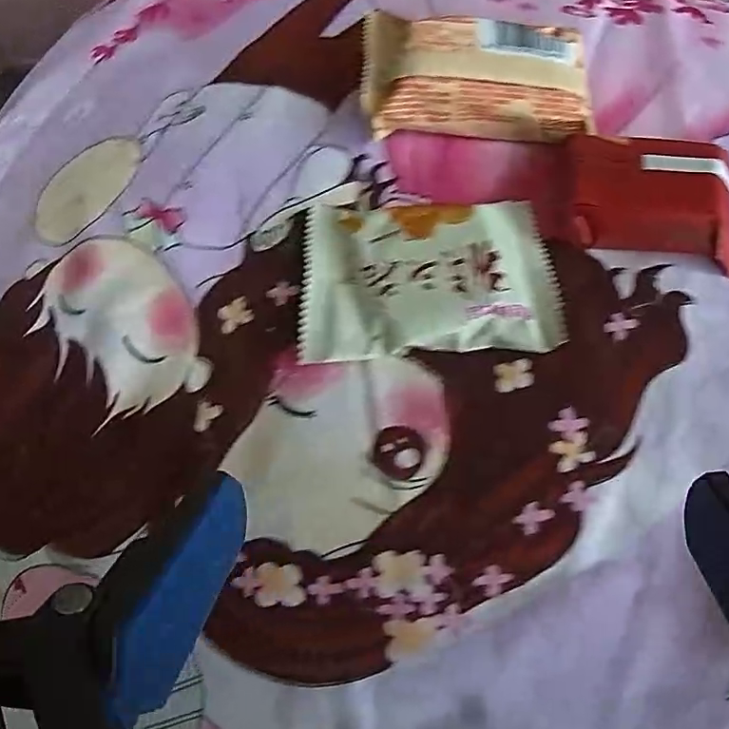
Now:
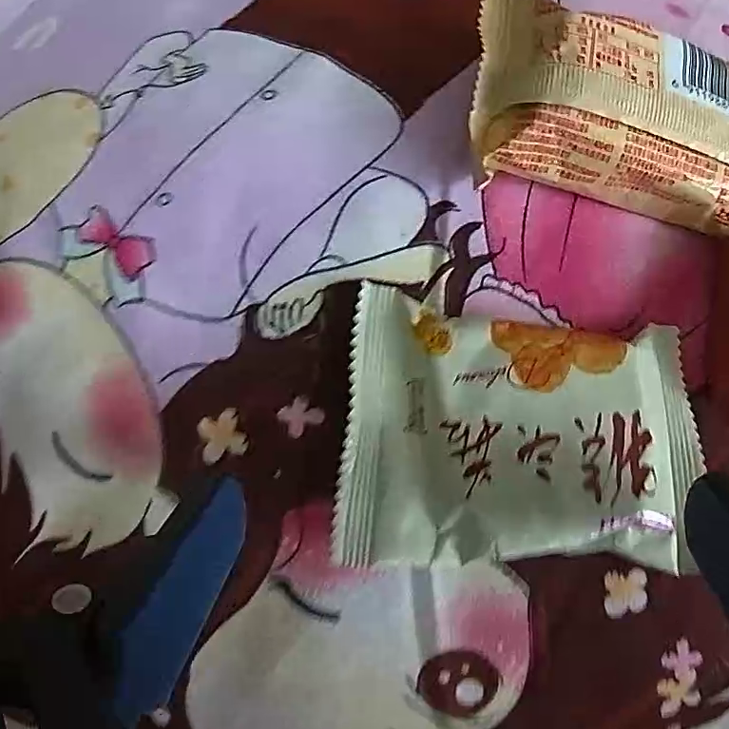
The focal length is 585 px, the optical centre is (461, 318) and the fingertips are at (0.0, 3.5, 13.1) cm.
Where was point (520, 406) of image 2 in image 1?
[408, 249]
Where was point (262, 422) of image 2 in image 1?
[259, 300]
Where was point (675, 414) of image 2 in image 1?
[527, 251]
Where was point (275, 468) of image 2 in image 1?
[267, 325]
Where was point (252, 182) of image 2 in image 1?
[242, 166]
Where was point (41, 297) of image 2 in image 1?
[112, 256]
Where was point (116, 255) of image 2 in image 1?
[161, 221]
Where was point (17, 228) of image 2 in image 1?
[89, 222]
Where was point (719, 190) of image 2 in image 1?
[534, 105]
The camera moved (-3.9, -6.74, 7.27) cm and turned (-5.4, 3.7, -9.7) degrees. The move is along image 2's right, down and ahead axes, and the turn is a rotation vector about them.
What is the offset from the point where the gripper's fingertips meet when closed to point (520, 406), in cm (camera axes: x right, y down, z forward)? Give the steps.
Same point in image 1: (408, 249)
Lens distortion: small
Without the rotation = (408, 249) rotated by (5.4, -3.7, 9.7) degrees = (386, 180)
Shift in y = 180 - 406 = -226 px
Pixels from centre = 180 - 318 = -138 px
Depth = (focal length * move down - pixels from centre * move ahead) / shift = (585 * (-6.74) - (-138) * 7.27) / (-226) = (-3942.9 - (-1003.26)) / (-226) = -2939.64 / (-226) = 13.0 cm
Right of the camera = (x - centre x) * depth / focal length = (520 - 461) * 13.0 / 585 = 1.3 cm
Down from the camera = (y - centre y) * depth / focal length = (406 - 318) * 13.0 / 585 = 2.0 cm
From the fingertips = (right, down, depth) - fingertips = (1.3, 2.0, 13.0) - (0.0, 3.5, 13.1) = (1.3, -1.5, -0.1) cm
Between the fingers? maybe
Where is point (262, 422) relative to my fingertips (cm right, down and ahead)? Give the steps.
Same point in image 1: (259, 300)
Lens distortion: small
Without the rotation = (259, 300) rotated by (5.4, -3.7, 9.7) degrees = (224, 205)
Shift in y = 205 - 422 = -217 px
Pixels from centre = 205 - 318 = -113 px
Depth = (focal length * move down - pixels from centre * move ahead) / shift = (585 * (-6.74) - (-113) * 7.27) / (-217) = (-3942.9 - (-821.51)) / (-217) = -3121.39 / (-217) = 14.4 cm
Right of the camera ≈ -5.2 cm
Down from the camera ≈ 2.7 cm
From the fingertips = (right, down, depth) - fingertips = (-5.2, 2.7, 14.4) - (0.0, 3.5, 13.1) = (-5.2, -0.8, 1.3) cm
Between the fingers? no
